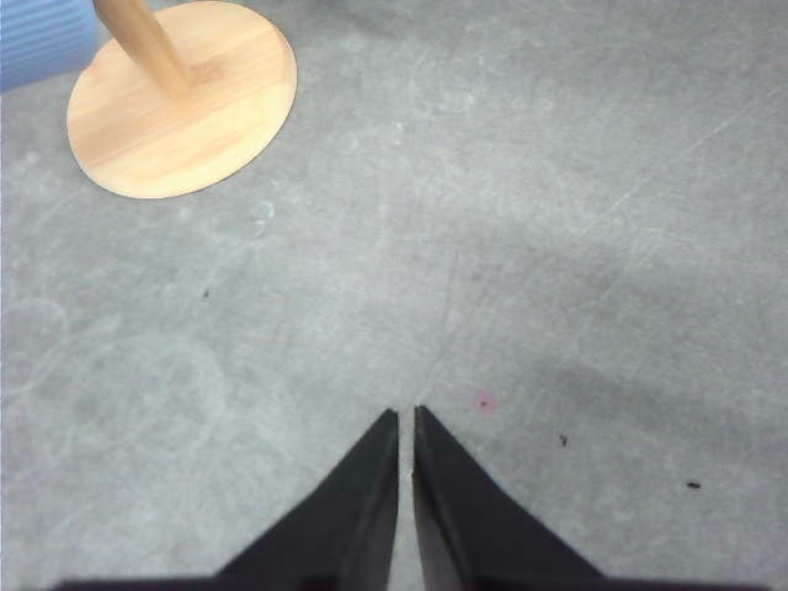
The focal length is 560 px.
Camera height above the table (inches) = 10
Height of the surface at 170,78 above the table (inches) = 1
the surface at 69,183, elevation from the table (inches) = 0
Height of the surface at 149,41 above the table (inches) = 2
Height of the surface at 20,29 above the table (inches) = 5
